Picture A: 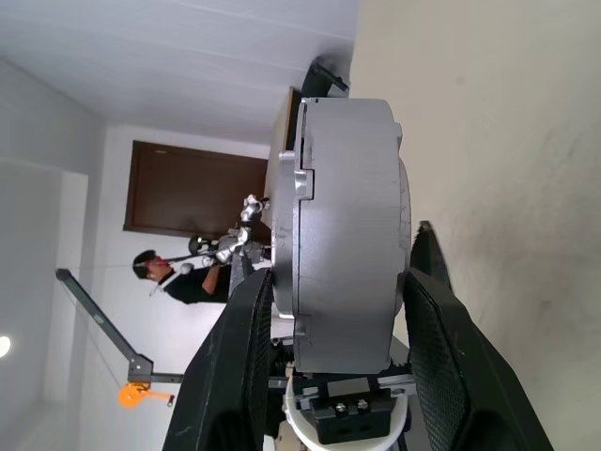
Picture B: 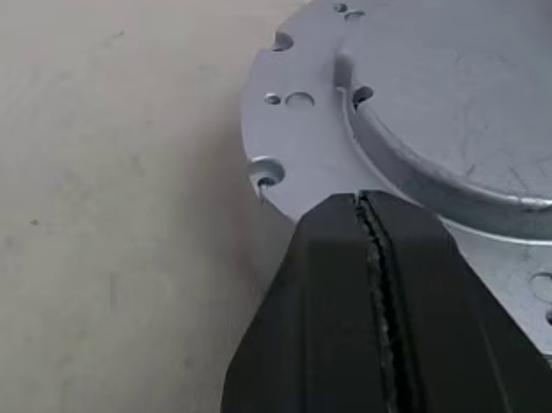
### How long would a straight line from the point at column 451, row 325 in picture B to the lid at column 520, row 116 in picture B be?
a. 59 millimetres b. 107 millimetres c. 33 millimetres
a

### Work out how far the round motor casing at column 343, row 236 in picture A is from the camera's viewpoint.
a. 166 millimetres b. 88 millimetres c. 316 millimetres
b

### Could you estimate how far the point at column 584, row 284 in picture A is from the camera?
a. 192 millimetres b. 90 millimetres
a

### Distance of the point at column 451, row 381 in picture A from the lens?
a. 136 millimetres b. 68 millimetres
b

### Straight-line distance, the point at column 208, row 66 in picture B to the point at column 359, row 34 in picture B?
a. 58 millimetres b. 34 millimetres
a

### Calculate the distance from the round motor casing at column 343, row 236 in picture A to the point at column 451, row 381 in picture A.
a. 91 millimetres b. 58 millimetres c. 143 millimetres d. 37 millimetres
d

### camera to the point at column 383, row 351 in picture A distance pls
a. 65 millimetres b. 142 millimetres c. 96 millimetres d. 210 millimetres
c

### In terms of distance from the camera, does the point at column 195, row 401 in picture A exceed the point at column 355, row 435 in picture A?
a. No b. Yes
a

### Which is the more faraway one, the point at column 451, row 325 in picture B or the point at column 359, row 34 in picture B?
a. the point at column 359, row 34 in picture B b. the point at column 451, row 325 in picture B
a

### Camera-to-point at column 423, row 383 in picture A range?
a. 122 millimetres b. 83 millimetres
b

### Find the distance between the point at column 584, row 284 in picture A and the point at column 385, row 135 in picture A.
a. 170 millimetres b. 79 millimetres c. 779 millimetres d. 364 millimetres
a

